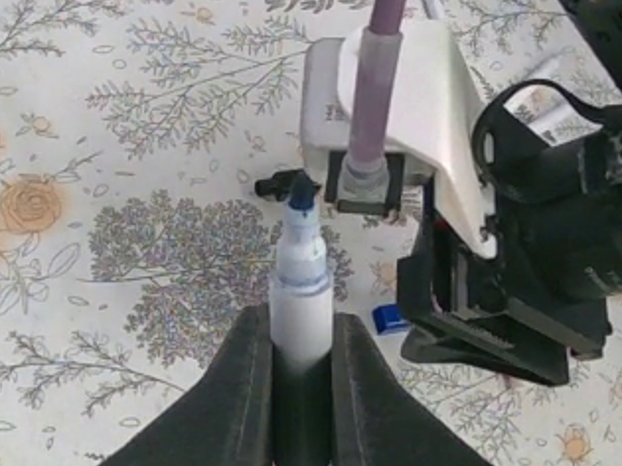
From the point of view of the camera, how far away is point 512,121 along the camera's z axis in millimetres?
311

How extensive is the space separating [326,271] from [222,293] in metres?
0.298

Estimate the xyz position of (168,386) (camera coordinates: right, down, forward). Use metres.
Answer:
(-0.064, 0.069, 0.384)

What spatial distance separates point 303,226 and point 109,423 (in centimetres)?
28.1

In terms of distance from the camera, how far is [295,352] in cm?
11.9

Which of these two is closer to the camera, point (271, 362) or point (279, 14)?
point (271, 362)

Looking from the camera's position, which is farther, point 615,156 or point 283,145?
point 283,145

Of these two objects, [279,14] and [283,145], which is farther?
[279,14]

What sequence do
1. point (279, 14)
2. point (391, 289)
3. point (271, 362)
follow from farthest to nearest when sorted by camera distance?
point (279, 14), point (391, 289), point (271, 362)

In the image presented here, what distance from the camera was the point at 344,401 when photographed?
100mm

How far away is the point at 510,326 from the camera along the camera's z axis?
31.0 centimetres

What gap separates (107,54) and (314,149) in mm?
235

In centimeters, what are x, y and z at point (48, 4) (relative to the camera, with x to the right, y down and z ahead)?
(-13.6, -11.9, 44.0)

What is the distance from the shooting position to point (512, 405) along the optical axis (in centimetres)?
44.3

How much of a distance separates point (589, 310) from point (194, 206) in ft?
0.652

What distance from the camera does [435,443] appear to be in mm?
87

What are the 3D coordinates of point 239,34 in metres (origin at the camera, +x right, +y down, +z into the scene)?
(-0.040, -0.112, 0.476)

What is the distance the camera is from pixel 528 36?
1.838ft

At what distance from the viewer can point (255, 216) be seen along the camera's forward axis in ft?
1.424

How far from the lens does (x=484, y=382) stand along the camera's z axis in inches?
17.43

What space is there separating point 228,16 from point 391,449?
42.2 centimetres

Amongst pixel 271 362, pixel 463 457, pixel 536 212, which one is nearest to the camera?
pixel 463 457

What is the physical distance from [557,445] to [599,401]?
0.040 metres
